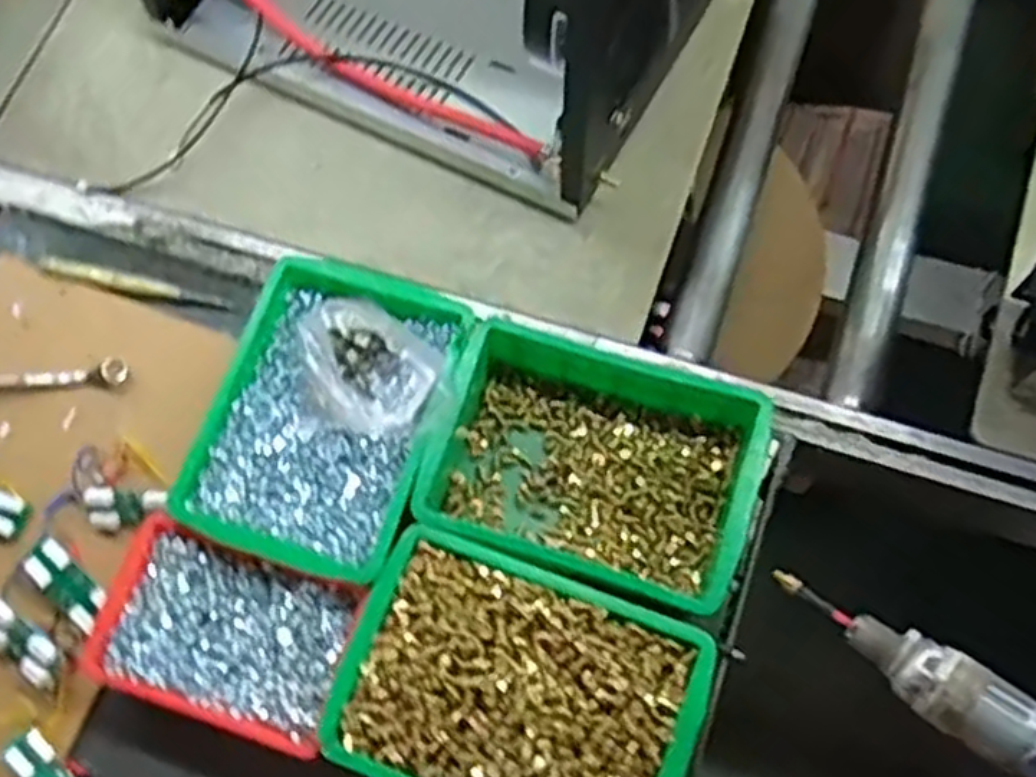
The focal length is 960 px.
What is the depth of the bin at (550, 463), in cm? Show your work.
Opposite edges: (440, 417), (748, 521)
Actual span ≈ 26.0 cm
Span in the image = √((748 - 440)² + (521 - 417)²) = 325 px
Depth = focal length · actual span / span in the image = 960 · 26.0 / 325 = 76.8 cm
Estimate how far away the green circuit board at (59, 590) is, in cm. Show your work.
Opposite edges: (32, 548), (98, 615)
Actual span ≈ 7.5 cm
Span in the image = √((98 - 32)² + (615 - 548)²) = 94 px
Depth = focal length · actual span / span in the image = 960 · 7.5 / 94 = 76.6 cm
